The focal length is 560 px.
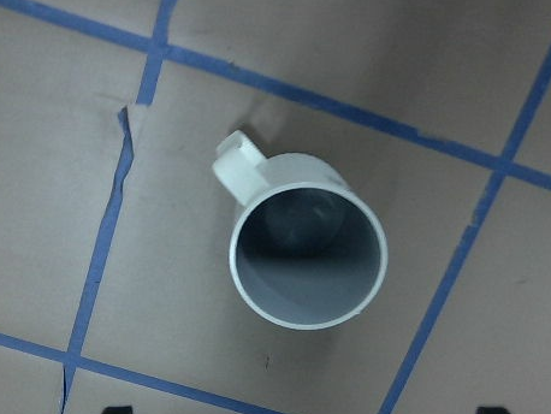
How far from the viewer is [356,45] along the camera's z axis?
1.170 feet

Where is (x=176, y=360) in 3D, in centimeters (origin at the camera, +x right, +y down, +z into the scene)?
(-7.4, 11.5, 41.3)

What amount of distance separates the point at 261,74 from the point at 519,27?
165 millimetres

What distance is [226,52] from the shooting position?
1.158 feet

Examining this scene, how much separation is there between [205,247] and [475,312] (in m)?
0.20

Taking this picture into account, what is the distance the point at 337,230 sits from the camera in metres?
0.39

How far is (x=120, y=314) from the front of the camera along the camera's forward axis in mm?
400

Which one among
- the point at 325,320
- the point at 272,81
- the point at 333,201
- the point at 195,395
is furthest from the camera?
the point at 195,395

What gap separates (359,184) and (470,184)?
77 millimetres

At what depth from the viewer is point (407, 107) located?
1.213 feet

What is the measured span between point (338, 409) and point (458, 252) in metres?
0.15

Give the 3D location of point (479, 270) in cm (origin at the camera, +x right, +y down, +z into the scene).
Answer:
(14.7, 4.6, 40.6)

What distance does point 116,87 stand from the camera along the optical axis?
35.5cm

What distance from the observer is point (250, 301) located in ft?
0.98

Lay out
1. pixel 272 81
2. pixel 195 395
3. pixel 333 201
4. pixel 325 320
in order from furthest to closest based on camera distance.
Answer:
1. pixel 195 395
2. pixel 333 201
3. pixel 272 81
4. pixel 325 320

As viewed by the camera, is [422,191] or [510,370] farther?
[510,370]

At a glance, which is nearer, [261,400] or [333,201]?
[333,201]

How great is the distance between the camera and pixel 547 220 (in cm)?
39.8

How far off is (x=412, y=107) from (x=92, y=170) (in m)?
0.21

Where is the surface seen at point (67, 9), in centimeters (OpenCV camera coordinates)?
(-12.7, -12.1, 34.0)

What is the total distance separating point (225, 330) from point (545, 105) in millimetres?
268

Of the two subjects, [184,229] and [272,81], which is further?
[184,229]

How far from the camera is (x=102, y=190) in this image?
1.225 ft
